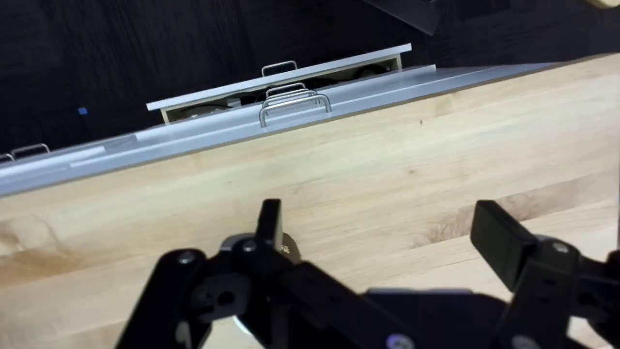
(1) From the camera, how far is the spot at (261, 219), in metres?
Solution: 0.137
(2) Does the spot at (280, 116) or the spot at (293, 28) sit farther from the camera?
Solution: spot at (293, 28)
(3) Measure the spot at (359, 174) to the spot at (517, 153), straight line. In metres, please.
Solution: 0.209
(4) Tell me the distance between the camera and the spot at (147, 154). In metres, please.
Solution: 0.464
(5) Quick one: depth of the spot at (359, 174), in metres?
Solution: 0.445
